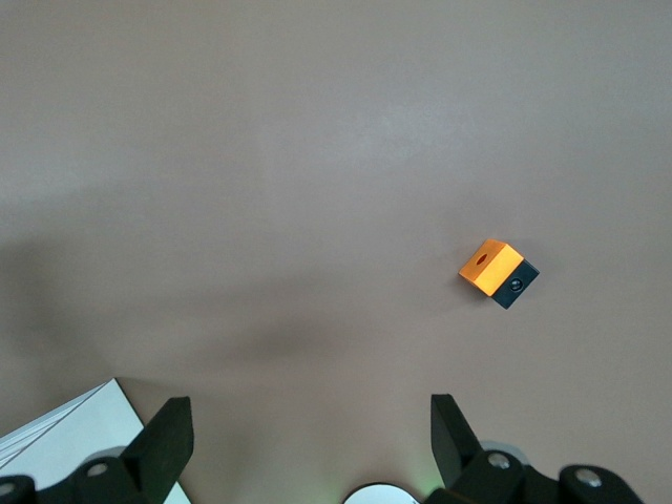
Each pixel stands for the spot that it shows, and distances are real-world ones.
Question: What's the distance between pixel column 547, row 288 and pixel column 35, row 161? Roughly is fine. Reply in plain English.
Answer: I'd say 823 mm.

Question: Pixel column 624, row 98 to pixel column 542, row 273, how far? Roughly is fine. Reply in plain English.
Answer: About 288 mm, straight-line.

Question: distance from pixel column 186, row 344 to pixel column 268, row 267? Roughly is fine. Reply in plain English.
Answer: Roughly 188 mm in a straight line.

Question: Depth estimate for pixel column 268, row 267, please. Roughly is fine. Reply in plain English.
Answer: It's about 641 mm away.

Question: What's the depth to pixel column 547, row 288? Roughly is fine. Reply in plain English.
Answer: Around 646 mm.

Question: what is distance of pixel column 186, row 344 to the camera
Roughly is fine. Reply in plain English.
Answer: Looks like 658 mm.

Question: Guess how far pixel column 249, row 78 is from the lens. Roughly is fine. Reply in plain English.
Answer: The camera is 600 mm from pixel column 249, row 78.

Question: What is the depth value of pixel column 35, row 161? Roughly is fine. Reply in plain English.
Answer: About 616 mm from the camera.

